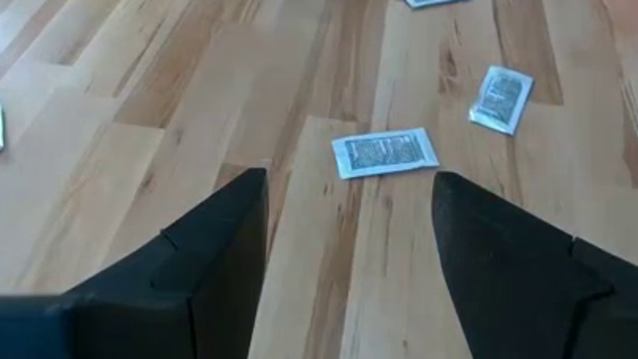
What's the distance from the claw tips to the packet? 8.6 inches
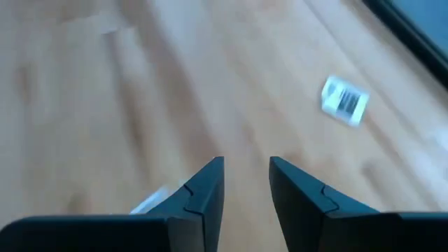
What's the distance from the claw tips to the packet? 8.9 inches
